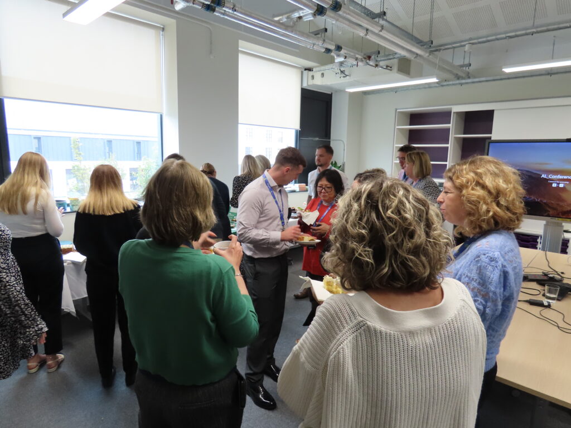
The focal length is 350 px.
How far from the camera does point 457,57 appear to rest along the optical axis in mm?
6484

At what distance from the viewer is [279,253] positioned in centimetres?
226

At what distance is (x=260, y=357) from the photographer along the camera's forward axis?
7.29 feet

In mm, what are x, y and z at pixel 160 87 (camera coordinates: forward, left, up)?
(4672, 1683, 1698)

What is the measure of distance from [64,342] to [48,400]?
31.5 inches

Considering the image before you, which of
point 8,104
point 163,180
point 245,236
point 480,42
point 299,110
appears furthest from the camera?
point 299,110

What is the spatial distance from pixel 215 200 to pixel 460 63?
559 cm

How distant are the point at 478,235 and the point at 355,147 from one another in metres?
6.63

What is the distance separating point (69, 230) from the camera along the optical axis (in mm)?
3994

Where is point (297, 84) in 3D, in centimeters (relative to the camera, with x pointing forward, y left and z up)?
(670, -23, 250)

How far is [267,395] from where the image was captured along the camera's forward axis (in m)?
2.23

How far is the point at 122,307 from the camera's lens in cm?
227

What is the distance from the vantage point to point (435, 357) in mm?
743

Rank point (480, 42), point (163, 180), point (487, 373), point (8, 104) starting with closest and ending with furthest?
point (163, 180) < point (487, 373) < point (8, 104) < point (480, 42)

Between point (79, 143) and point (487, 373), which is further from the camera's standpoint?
point (79, 143)

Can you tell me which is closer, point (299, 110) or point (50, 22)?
point (50, 22)

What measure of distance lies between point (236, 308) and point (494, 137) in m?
5.97

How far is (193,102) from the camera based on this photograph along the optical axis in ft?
15.4

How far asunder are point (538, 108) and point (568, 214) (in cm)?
340

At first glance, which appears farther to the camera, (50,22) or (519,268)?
(50,22)

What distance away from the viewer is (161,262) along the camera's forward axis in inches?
40.2

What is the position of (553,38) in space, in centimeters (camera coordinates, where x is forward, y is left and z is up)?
(541, -417, 273)

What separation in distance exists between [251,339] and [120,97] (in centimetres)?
417
